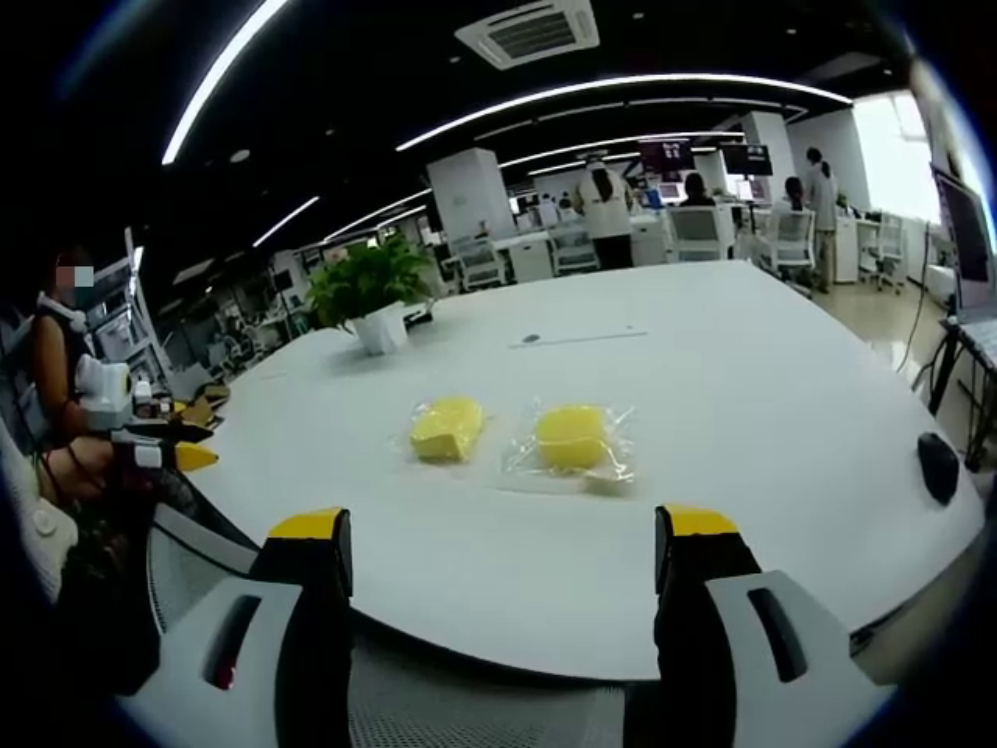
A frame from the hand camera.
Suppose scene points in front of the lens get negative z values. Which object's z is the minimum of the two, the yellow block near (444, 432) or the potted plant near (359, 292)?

The potted plant

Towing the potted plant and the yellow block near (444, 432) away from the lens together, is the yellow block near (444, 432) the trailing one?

Yes

